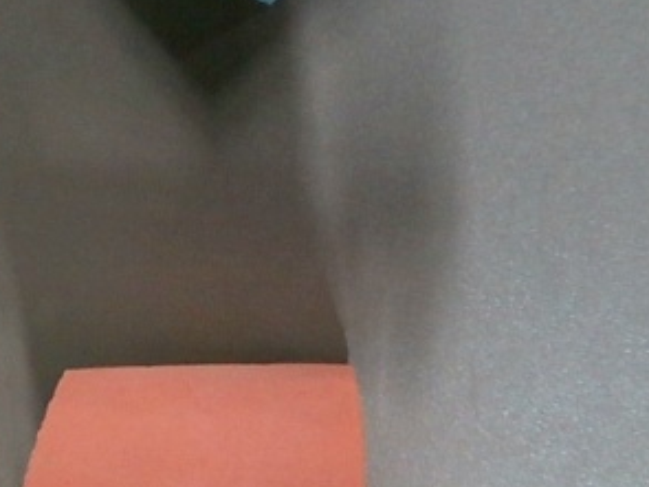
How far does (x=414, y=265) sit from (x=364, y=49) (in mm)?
47

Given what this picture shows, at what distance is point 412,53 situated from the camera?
0.176m

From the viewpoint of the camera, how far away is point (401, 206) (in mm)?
182

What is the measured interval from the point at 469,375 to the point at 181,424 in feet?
0.217

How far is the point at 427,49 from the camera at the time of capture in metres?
0.175

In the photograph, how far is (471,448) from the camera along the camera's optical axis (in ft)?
0.626

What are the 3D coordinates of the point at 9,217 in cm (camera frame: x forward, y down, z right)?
(18.7, -0.6, -7.1)

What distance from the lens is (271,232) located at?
0.604 feet

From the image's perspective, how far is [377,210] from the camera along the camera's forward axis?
0.182 m

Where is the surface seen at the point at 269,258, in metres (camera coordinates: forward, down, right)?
(0.185, 0.003, -0.012)

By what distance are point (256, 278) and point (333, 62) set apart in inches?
1.93

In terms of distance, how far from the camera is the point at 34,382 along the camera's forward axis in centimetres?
19.4

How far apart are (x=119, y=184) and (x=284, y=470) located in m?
0.077

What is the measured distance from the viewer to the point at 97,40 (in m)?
0.179

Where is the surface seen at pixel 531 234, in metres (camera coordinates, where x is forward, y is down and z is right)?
(0.181, -0.002, 0.043)

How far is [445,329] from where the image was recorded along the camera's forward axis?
186mm

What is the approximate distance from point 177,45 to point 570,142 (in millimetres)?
84

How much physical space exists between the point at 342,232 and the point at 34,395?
8.2 centimetres
